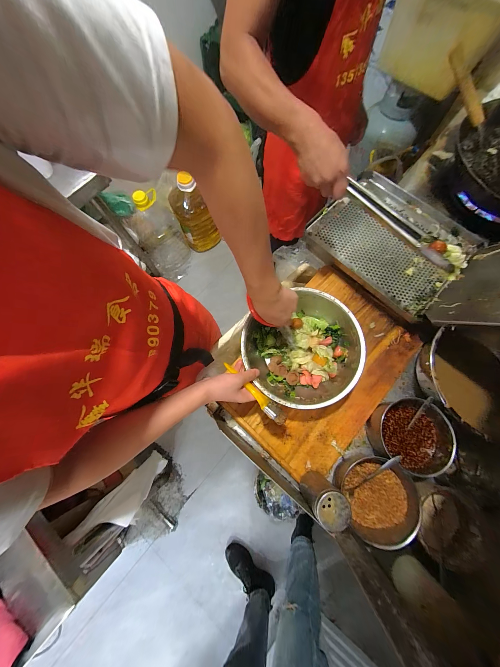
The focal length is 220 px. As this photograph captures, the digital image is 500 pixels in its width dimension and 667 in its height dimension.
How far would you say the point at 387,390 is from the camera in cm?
55.4

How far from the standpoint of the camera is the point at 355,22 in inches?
16.85

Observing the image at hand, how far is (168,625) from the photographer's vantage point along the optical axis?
103.9cm

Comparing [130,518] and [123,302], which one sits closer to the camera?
[123,302]

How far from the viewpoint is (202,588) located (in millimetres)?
1031

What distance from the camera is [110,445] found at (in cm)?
33.7

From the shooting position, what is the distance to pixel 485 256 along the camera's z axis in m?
0.54

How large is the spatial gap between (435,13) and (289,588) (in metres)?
2.00

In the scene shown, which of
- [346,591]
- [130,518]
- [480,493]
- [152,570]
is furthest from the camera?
[152,570]

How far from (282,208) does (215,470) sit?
1281mm

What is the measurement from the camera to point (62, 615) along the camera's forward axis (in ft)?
1.52

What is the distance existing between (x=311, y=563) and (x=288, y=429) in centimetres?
74.6

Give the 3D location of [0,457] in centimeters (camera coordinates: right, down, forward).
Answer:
(-21.2, 10.5, 18.9)

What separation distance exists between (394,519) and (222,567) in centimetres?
104.8

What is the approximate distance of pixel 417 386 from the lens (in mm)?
562

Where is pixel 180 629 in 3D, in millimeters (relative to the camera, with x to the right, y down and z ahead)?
(-317, 1342, 1007)

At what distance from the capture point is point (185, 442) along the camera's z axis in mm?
1256

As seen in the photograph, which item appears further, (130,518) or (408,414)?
(130,518)

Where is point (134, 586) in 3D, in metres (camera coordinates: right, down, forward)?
(-0.579, 1.264, 1.109)

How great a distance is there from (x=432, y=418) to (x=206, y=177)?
64.0cm

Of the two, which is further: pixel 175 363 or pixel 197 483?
pixel 197 483

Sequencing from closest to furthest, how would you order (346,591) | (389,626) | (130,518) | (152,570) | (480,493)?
(389,626) → (480,493) → (130,518) → (346,591) → (152,570)

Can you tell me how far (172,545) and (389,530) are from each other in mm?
1176
